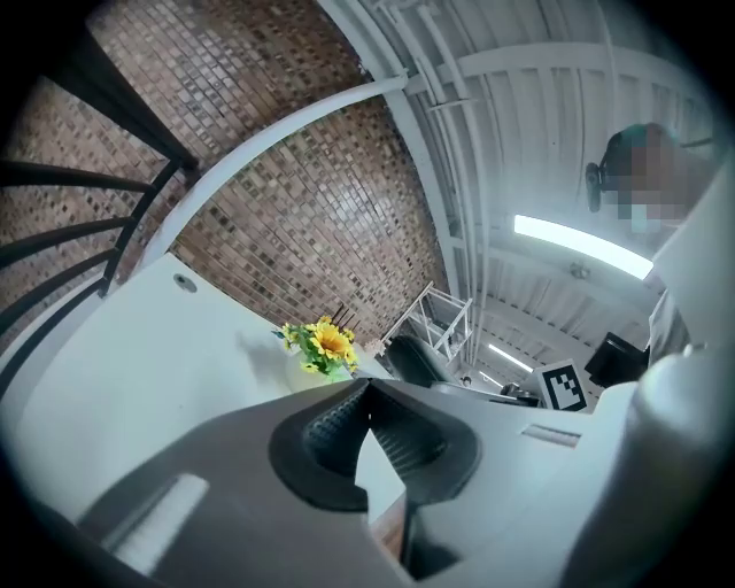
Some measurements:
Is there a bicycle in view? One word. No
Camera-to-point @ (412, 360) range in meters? 0.21 meters.
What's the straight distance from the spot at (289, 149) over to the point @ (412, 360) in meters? 1.26 meters.
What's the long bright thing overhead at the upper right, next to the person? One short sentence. It's a ceiling light.
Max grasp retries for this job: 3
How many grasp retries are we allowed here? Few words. 3 retries max
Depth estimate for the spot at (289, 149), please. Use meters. 0.83 meters.
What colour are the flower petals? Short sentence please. The petals are yellow.
